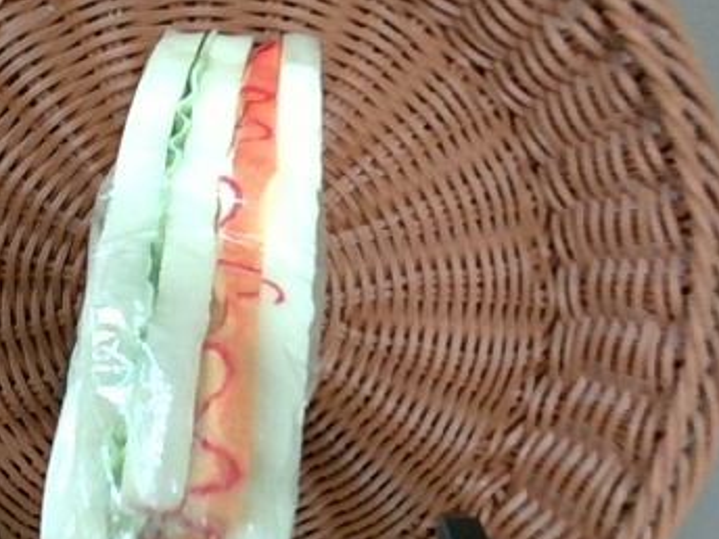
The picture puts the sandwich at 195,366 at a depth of 6.4 inches.
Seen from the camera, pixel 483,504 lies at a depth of 10.9 inches.
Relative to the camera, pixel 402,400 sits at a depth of 10.6 inches.
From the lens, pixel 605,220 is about 10.0 inches away.
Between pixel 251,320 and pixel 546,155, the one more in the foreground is pixel 251,320.
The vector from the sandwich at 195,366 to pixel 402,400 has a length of 4.7 inches.
